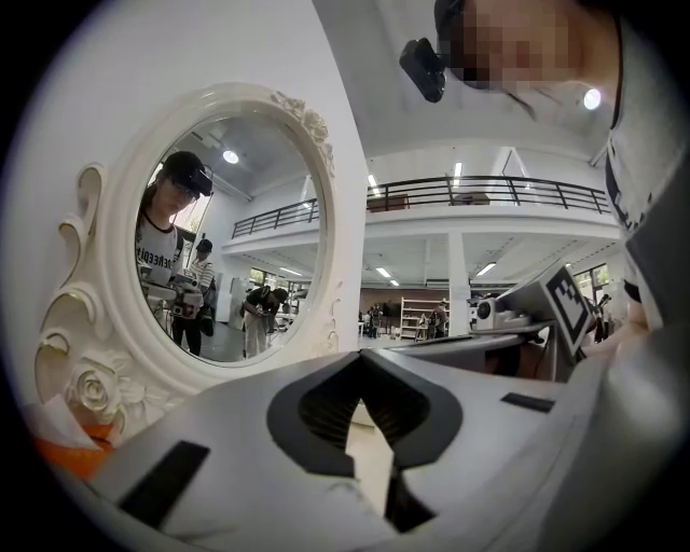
Please compare the spot at pixel (x=323, y=209) and the spot at pixel (x=471, y=211) and say which is nearer to the camera.
spot at pixel (x=323, y=209)
What's the depth of the spot at pixel (x=305, y=152) in this frame? I need it in centimetres. Digits only.
38.9
Taking 800 cm as the threshold, is the spot at pixel (x=382, y=201) beyond it from the camera?
no
If I'm looking through this camera, how far away is the spot at pixel (x=320, y=129)? I need it in centimetres. Digits only.
36.3
Judging from the image, how far is the spot at pixel (x=323, y=209) from the spot at pixel (x=305, y=152)? I need it in centimetres. Digits only.
18.1
Where along the depth axis is the spot at pixel (x=389, y=272), counting from the camera? I need it in centimetres. Digits only.
494.7
